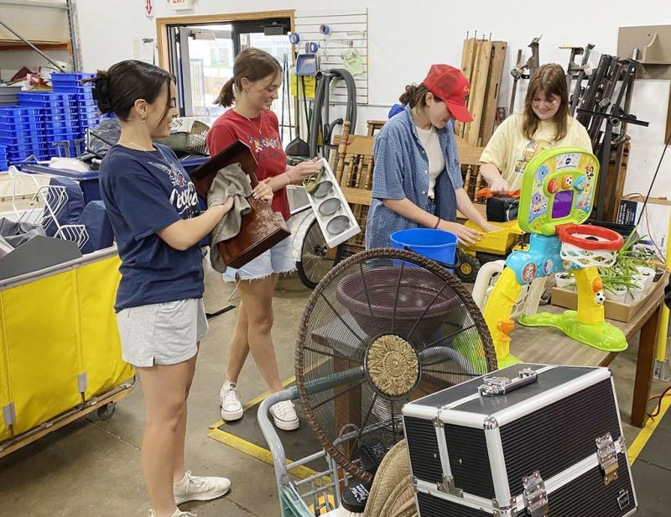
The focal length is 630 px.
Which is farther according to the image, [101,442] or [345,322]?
[101,442]

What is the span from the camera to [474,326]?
158cm

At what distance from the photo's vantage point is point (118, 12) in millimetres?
7254

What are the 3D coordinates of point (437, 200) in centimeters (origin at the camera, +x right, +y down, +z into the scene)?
(41, -24, 255)

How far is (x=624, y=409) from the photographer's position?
123 inches

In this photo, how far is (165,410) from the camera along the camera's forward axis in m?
2.02

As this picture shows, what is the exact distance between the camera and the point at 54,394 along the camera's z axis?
267 centimetres

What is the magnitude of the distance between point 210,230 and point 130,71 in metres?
0.49

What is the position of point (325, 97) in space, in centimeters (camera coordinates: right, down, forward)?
(-9, -145, 569)

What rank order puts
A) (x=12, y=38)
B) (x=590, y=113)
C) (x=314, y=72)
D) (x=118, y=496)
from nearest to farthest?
(x=118, y=496) < (x=590, y=113) < (x=314, y=72) < (x=12, y=38)

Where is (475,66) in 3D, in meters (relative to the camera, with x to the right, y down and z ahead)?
(1.06, -1.45, 4.77)

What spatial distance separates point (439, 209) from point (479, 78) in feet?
8.40

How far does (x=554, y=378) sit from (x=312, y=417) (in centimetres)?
53

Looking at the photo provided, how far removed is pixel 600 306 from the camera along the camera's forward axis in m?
2.08

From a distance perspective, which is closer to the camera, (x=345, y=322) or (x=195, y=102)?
(x=345, y=322)

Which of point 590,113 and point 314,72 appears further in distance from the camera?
point 314,72

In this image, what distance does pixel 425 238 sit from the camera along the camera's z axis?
2.07 m

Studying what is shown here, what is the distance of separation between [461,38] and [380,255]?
4007mm

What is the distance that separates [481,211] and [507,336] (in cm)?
281

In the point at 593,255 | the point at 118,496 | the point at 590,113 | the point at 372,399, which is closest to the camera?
the point at 372,399

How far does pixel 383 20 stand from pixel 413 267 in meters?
4.36

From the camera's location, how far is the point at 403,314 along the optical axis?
149 cm

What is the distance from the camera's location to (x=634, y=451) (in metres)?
2.79
